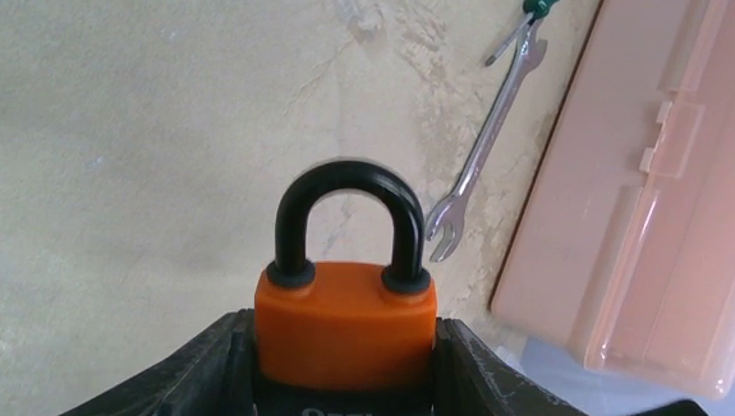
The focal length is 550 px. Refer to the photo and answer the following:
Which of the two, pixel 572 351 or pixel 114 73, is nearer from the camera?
pixel 114 73

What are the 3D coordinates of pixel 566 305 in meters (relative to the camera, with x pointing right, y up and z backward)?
(0.181, -0.089, -0.490)

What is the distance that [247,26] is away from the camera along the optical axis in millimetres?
250

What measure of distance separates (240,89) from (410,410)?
0.176m

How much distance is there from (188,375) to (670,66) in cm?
53.5

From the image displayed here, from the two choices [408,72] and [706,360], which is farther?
[706,360]

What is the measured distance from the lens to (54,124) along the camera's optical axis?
0.196m

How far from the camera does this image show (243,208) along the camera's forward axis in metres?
0.272

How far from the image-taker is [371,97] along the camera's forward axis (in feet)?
1.077

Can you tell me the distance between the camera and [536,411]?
0.265ft

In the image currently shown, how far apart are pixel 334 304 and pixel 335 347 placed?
10mm

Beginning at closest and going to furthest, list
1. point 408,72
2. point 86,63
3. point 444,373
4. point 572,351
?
point 444,373
point 86,63
point 408,72
point 572,351

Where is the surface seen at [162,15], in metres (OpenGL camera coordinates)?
(-0.080, 0.075, -0.218)

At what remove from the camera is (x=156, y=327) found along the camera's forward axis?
0.249m

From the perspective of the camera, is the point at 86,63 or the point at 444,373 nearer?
the point at 444,373

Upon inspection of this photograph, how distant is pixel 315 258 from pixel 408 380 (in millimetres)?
200

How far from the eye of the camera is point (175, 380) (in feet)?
0.304

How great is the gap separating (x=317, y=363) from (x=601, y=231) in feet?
1.402

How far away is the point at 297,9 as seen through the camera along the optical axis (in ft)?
0.885

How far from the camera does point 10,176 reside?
0.189 meters

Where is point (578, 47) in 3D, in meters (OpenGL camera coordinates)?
(0.216, 0.163, -0.565)

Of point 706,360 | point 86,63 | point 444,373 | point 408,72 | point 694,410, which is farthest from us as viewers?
point 706,360

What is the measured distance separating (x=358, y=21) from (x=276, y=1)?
5.9cm
